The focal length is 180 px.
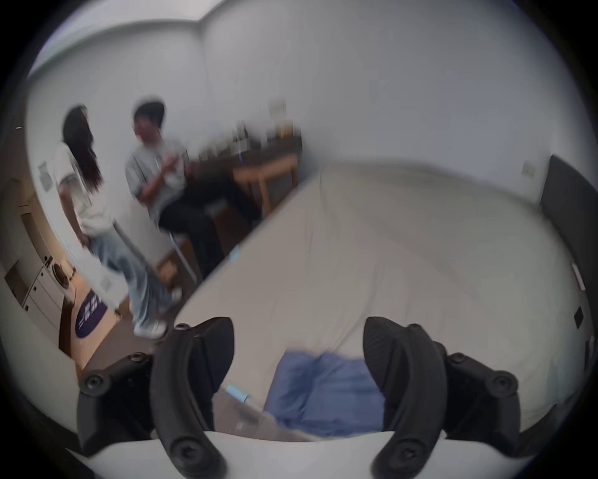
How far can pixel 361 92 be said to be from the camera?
908 millimetres

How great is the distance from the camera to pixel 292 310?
1.397 feet

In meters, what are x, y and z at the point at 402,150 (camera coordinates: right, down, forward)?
(0.758, -0.658, 1.046)

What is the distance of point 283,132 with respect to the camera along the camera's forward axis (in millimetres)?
1254

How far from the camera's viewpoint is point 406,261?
0.477 meters

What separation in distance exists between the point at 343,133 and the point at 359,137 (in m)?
0.134

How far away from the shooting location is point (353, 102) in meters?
0.985

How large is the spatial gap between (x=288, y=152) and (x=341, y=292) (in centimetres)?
116.1

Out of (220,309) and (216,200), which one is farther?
(216,200)

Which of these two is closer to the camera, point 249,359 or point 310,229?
point 249,359

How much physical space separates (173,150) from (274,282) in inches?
44.02

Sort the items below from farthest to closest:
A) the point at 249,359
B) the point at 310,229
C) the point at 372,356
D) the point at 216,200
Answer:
the point at 216,200
the point at 310,229
the point at 249,359
the point at 372,356

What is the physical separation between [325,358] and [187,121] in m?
2.056

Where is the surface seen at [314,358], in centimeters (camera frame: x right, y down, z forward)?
(2.9, 23.0, 29.6)

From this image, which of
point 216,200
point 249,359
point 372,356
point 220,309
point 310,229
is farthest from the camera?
point 216,200

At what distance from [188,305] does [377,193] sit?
930 millimetres

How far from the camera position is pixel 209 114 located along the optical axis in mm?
1404

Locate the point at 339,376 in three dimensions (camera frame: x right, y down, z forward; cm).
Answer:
(7.4, 25.4, 26.2)

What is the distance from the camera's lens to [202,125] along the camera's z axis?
4.606 feet

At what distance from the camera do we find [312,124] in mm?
1239

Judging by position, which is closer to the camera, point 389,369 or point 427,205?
point 389,369

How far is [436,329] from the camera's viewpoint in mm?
302

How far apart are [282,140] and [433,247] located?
3.822 ft
